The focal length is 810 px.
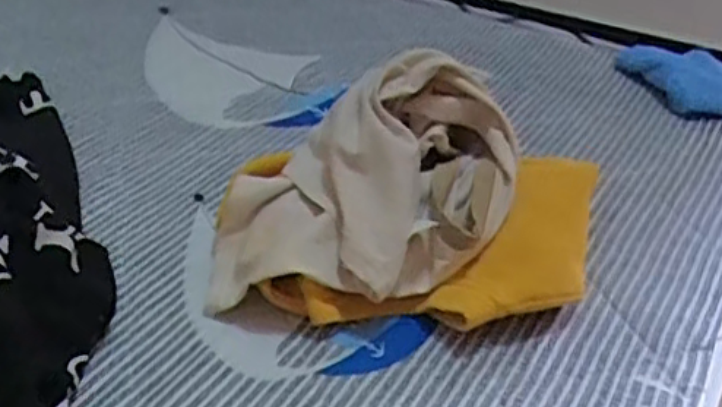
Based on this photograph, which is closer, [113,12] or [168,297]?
[168,297]

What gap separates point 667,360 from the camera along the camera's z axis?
0.517 meters

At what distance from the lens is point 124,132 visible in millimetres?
735

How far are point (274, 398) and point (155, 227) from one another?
0.672ft

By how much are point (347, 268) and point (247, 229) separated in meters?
0.095

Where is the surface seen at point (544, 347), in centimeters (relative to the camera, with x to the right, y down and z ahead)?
(11.8, 9.3, 52.2)

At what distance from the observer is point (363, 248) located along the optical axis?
0.518 m

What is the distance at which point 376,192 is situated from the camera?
53.5 cm

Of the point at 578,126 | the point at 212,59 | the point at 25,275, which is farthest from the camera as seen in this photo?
the point at 212,59

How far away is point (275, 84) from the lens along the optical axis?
0.843 meters

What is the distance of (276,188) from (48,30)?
0.489 m

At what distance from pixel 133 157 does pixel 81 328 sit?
240mm

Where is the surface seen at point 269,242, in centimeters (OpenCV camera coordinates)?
(-6.2, 2.6, 55.2)

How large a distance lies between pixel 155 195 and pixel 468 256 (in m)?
0.279

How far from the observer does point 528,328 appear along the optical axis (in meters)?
0.536

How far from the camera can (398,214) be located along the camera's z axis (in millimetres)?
532

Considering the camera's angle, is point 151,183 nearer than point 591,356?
No

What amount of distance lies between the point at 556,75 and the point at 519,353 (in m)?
0.445

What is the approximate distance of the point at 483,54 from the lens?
91.6cm

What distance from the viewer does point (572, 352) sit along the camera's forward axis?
52.2 centimetres

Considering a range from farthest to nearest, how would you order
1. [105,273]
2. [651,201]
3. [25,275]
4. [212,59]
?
[212,59] → [651,201] → [105,273] → [25,275]

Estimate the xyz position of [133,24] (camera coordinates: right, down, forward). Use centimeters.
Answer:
(-27.4, -21.5, 97.3)

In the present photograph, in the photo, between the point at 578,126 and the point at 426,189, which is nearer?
the point at 426,189
